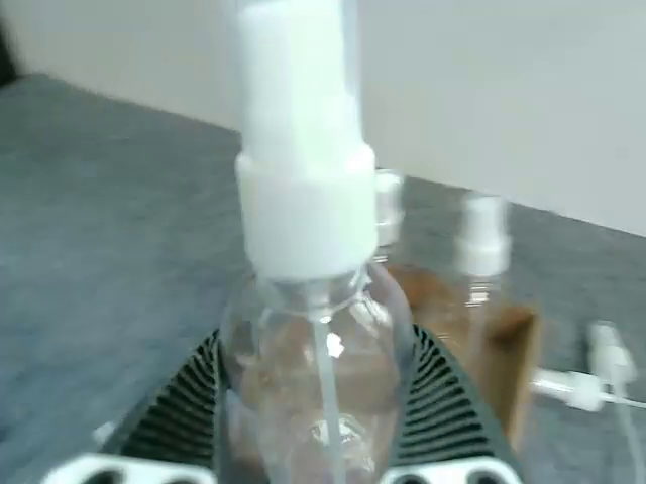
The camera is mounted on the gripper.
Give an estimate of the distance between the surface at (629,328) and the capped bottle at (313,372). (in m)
Just about 0.327 meters.
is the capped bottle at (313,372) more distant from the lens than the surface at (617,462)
No.
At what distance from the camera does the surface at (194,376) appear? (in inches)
Around 3.9 inches.
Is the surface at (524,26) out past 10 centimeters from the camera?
Yes.
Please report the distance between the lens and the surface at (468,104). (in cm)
That's 39.2 centimeters.
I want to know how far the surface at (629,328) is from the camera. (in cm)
The depth is 33.5 centimeters.
